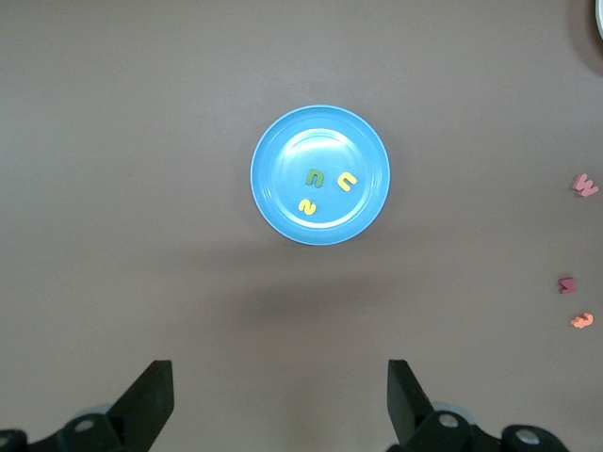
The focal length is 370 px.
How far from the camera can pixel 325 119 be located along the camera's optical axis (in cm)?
51.4

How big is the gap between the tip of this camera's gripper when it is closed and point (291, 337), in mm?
434

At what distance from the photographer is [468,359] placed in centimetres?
59.6

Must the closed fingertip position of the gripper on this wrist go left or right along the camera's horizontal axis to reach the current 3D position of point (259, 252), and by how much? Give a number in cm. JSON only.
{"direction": "left", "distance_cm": 5.8}

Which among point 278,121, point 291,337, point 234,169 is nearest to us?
point 278,121

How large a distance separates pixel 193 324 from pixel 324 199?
286 mm

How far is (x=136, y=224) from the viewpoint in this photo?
1.801ft

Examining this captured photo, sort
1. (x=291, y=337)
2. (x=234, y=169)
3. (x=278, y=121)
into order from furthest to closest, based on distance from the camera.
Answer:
(x=291, y=337)
(x=234, y=169)
(x=278, y=121)

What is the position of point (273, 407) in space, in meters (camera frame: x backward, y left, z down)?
(-0.606, 0.051, 0.295)

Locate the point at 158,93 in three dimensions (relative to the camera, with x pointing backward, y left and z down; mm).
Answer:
(-517, 207, -194)

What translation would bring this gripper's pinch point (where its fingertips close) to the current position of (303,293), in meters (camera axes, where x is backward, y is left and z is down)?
(-0.408, -0.009, 0.037)

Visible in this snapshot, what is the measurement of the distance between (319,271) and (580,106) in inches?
17.85

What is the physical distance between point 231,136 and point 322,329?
0.328m

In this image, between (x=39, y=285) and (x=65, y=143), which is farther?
(x=39, y=285)

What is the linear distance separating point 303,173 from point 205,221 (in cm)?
16.4

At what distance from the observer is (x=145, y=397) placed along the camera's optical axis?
12.4 cm

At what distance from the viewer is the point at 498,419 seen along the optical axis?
616mm

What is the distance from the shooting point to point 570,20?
50.8 centimetres

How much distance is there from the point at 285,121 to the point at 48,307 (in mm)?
469

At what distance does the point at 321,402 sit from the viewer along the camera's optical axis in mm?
605

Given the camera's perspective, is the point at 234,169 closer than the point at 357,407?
Yes

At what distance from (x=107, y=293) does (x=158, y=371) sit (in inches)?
19.69

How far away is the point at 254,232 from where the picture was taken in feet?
1.817

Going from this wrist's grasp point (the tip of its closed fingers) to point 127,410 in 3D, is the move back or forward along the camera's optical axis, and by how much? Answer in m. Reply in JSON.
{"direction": "back", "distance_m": 0.050}

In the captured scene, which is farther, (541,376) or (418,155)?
(541,376)

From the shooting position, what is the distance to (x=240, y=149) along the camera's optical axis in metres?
0.533

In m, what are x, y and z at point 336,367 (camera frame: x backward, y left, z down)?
(-0.595, -0.053, 0.225)
